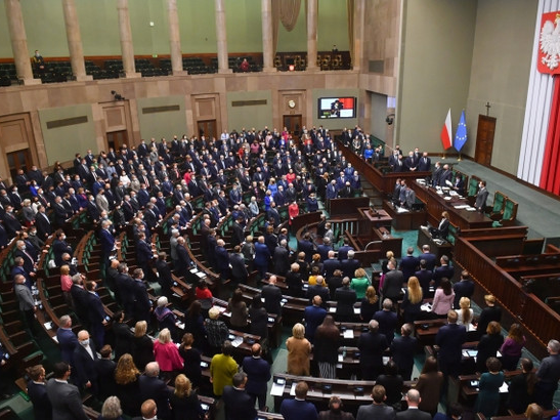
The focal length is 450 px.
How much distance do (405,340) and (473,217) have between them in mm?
6691

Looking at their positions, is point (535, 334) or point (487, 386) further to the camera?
point (535, 334)

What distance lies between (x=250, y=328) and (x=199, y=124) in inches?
708

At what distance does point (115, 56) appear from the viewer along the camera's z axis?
23.2 metres

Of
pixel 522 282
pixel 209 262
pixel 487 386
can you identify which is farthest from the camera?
pixel 209 262

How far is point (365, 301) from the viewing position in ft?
22.9

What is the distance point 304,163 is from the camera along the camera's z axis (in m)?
19.0

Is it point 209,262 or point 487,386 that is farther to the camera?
point 209,262

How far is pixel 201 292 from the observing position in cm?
735

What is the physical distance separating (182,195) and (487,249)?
852 centimetres

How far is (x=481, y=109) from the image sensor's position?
18.1 m

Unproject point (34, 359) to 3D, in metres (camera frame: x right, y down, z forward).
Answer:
(-3.58, 2.17, 6.63)

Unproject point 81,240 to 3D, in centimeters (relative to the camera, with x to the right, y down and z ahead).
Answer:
(-455, 69, 1040)

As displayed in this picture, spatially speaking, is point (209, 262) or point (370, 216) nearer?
point (209, 262)

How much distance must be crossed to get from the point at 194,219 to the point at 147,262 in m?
2.43

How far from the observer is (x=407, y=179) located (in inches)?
595

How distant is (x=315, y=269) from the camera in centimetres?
790

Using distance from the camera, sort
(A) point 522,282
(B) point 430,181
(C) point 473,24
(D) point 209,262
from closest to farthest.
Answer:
(A) point 522,282 → (D) point 209,262 → (B) point 430,181 → (C) point 473,24

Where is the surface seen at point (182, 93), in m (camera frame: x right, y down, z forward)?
(-4.81, -5.75, 22.42)

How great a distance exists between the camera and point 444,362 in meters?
6.19

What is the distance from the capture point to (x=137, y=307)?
7.70 m

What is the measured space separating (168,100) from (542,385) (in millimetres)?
20042

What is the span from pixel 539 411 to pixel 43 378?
200 inches
